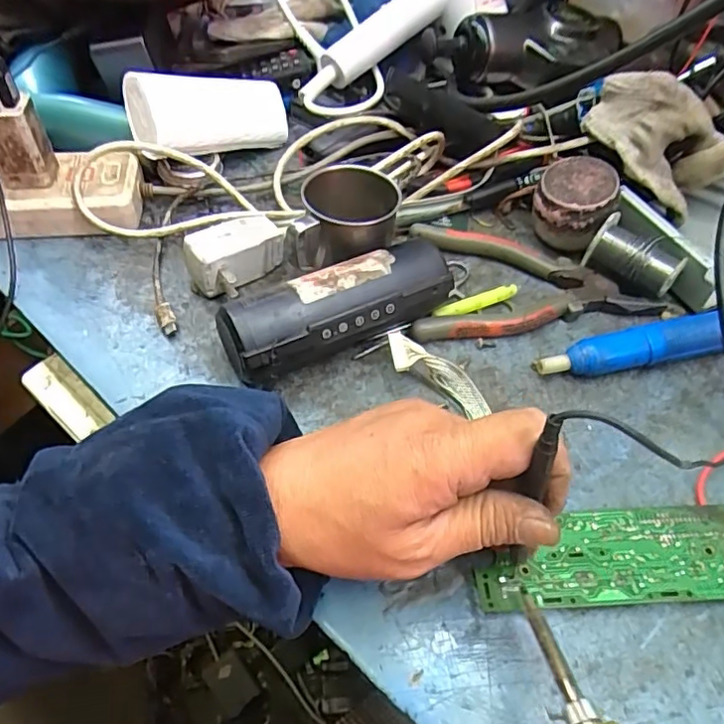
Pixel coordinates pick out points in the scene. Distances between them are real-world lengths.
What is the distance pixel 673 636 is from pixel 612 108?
1.263 ft

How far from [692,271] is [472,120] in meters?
0.206

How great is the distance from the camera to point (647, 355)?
37.4cm

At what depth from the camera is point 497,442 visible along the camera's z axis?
22.3cm

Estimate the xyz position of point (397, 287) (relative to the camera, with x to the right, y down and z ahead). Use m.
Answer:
(0.023, -0.048, 0.361)

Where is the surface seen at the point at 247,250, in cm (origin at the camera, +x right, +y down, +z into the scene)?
(-8.0, -7.8, 39.6)

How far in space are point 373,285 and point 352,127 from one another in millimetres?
207

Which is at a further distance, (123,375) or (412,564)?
(123,375)

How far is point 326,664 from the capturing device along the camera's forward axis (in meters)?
0.967

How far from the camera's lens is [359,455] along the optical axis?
237 mm

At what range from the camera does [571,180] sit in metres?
0.425

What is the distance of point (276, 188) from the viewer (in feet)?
1.546

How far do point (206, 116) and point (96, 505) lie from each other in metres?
0.348

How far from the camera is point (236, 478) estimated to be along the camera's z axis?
234mm

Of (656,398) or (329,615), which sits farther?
(656,398)

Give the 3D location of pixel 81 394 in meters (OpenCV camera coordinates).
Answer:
(-0.191, 0.022, 0.385)

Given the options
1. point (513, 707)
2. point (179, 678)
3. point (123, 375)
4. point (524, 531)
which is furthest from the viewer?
point (179, 678)

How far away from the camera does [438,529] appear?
0.231 meters

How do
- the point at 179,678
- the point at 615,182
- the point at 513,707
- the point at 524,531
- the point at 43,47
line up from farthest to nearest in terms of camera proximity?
the point at 179,678
the point at 43,47
the point at 615,182
the point at 513,707
the point at 524,531

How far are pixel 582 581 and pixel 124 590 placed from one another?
21.7 cm

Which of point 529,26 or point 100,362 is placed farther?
point 529,26

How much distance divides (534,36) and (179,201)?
35.9cm

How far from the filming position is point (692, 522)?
1.006 feet
